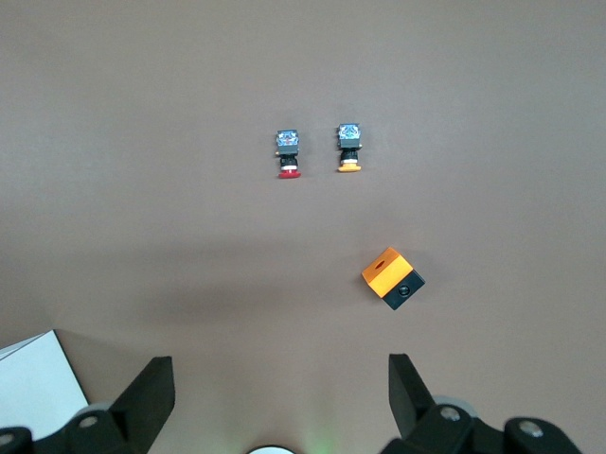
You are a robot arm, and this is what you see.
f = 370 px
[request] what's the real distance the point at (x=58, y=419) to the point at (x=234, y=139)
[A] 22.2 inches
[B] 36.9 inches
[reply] [A] 22.2 inches
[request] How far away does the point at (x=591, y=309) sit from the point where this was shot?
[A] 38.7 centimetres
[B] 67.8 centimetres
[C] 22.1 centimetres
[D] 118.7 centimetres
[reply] [B] 67.8 centimetres
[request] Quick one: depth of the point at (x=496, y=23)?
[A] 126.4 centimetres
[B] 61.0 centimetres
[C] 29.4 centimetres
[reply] [B] 61.0 centimetres
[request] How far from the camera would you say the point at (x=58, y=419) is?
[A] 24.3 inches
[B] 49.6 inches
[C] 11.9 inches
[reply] [A] 24.3 inches
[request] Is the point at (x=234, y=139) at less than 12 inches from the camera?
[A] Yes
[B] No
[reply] [B] No
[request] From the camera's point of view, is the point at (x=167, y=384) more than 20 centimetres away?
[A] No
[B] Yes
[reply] [A] No
